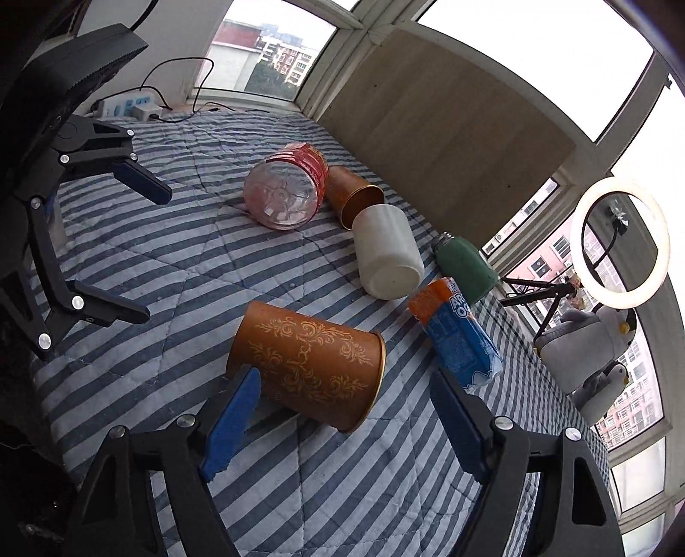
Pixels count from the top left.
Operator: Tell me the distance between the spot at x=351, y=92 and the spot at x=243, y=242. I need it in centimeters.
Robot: 59.6 centimeters
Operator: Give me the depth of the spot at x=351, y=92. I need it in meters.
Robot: 0.555 meters
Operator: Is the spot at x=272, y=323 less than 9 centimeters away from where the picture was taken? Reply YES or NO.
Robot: NO
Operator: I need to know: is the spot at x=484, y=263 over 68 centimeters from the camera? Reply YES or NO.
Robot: NO
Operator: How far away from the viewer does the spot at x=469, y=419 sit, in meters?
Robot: 0.074 meters
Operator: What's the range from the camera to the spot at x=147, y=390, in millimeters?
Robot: 126 millimeters
